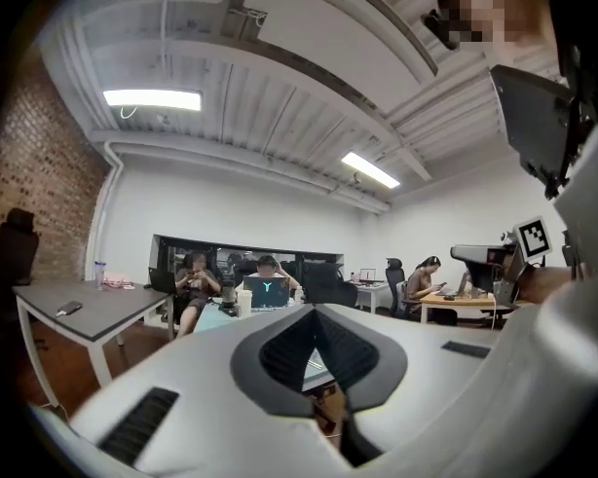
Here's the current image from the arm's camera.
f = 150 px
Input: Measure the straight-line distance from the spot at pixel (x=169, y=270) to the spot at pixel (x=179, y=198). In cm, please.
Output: ~113.2 cm.
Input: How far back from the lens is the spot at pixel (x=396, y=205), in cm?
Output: ~283.8 cm.
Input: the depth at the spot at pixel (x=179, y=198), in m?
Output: ~1.857 m.
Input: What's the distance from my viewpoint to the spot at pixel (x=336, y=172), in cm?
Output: ~268.7 cm.
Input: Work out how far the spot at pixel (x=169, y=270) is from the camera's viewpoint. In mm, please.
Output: ~1868 mm.
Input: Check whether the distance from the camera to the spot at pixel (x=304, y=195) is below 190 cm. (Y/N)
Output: N.
